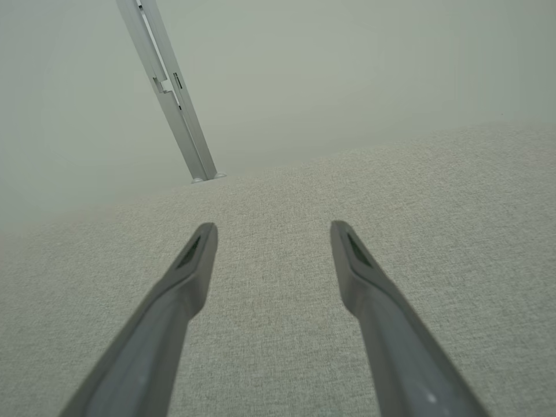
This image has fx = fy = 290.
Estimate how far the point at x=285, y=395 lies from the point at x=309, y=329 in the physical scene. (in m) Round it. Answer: 0.04
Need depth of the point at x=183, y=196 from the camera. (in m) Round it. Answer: 0.41
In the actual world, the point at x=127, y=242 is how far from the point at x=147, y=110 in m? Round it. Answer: 0.46
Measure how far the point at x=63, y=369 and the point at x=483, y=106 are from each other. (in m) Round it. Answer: 0.87
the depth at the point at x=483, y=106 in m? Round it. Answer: 0.68
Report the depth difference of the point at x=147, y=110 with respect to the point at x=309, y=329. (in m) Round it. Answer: 0.47
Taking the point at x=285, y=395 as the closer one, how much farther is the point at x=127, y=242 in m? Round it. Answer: 0.16
